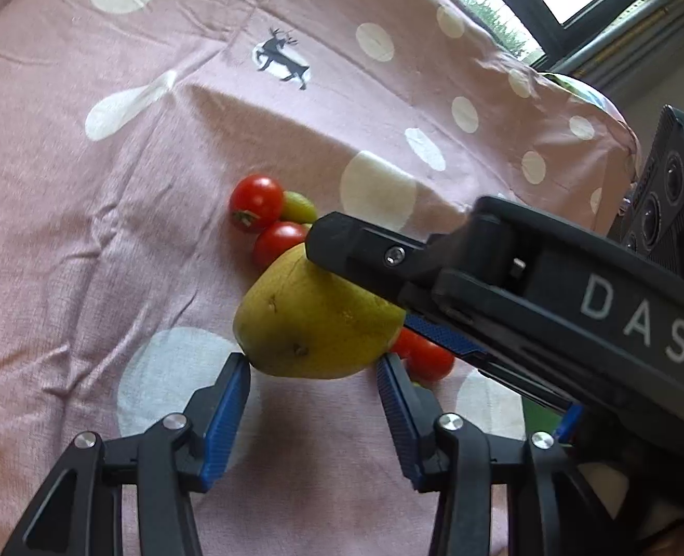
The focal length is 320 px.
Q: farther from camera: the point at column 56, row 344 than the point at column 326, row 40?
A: no
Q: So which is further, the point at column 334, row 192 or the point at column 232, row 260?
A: the point at column 334, row 192
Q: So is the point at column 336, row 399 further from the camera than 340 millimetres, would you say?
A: no
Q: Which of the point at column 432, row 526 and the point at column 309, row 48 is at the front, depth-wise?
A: the point at column 432, row 526
